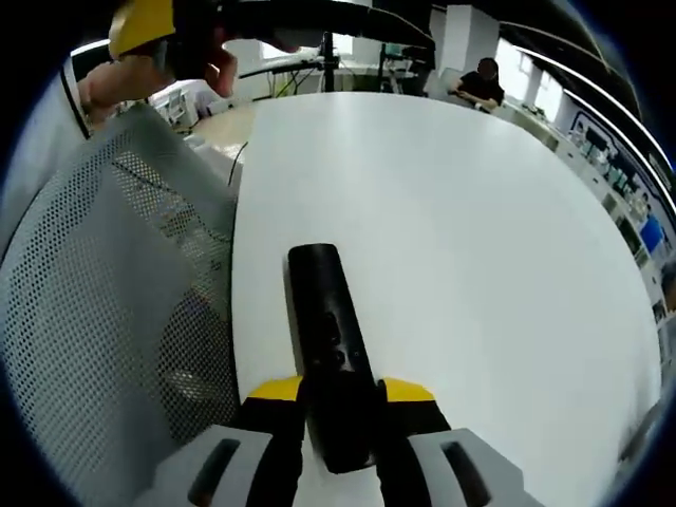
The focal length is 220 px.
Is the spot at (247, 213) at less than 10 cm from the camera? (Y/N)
N
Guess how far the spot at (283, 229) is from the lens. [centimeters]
19.1
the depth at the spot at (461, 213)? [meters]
0.211
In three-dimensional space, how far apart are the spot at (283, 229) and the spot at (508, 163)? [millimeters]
453
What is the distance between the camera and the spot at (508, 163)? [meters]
0.316
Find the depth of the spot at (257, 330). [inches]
5.6
